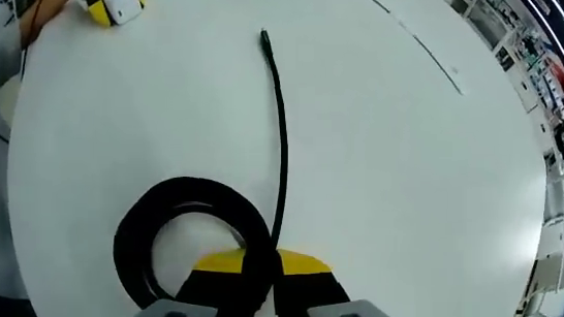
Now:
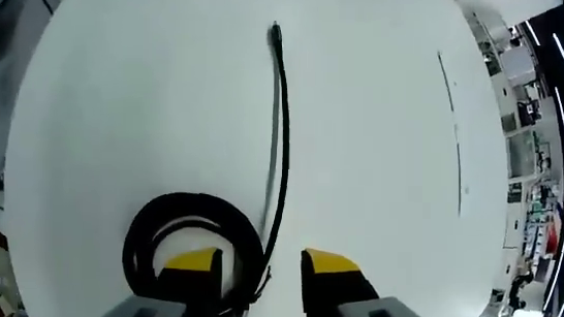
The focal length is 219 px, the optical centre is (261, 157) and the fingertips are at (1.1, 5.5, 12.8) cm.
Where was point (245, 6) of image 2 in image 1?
[150, 42]
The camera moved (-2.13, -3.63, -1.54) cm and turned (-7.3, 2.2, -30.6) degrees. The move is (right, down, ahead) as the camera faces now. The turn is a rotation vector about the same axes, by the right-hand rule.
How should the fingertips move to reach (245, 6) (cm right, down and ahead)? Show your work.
Match in image 1: (150, 42)
Lens distortion: too large to triangulate
Depth ≈ 16.8 cm
Right of the camera ≈ -1.5 cm
Down from the camera ≈ -14.0 cm
Offset = (right, down, depth) − fingertips = (-1.5, -14.0, 16.8) − (1.1, 5.5, 12.8) = (-2.6, -19.5, 4.0) cm
Between the fingers? no
